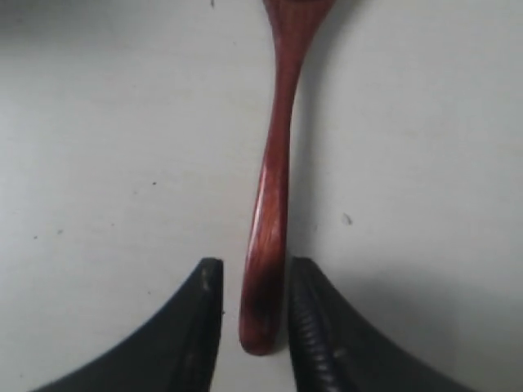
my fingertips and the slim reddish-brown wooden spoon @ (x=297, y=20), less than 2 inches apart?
no
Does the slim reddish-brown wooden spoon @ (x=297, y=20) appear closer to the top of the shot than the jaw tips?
yes
